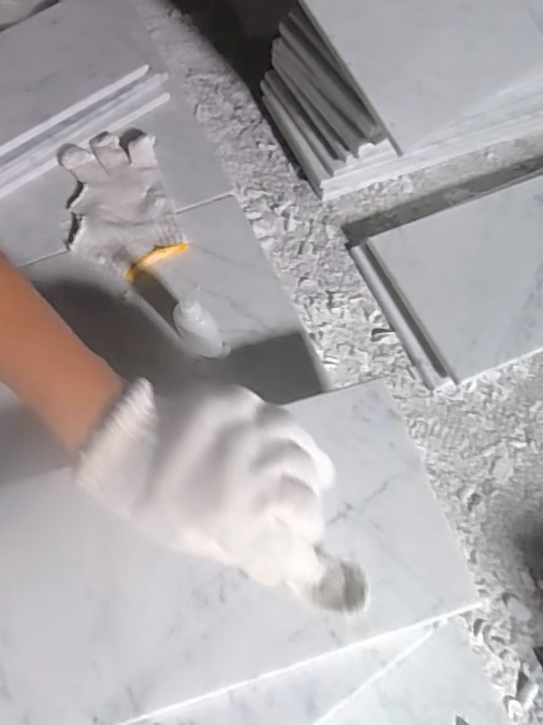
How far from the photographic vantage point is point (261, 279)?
538 mm

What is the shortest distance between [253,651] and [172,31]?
66.0 cm

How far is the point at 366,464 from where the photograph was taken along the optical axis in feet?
1.338

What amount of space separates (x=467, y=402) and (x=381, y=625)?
8.38 inches

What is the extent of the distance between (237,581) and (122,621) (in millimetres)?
74

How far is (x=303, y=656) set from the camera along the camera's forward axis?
365 mm

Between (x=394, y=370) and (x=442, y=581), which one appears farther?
(x=394, y=370)

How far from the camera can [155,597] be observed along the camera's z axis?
0.373m

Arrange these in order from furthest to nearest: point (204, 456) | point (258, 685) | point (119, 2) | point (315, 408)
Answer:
point (119, 2) > point (315, 408) > point (258, 685) > point (204, 456)

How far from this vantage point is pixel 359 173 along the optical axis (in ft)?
1.859

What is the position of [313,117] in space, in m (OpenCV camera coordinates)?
(0.040, -0.244, 0.552)

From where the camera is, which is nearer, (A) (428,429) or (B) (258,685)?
(B) (258,685)

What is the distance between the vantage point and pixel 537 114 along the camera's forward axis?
619mm

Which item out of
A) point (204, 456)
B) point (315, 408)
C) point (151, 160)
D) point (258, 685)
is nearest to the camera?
point (204, 456)

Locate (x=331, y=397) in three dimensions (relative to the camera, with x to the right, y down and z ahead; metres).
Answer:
(0.041, 0.022, 0.426)

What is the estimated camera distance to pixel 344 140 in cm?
53.6

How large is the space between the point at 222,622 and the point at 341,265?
33.0cm

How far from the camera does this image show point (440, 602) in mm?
383

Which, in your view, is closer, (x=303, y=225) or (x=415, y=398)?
(x=415, y=398)

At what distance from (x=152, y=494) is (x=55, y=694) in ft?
0.476

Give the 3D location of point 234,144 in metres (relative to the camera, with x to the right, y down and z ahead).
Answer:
(-0.041, -0.239, 0.603)

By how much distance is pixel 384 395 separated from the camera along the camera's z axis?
429 millimetres

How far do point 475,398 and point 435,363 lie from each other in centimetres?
4.4
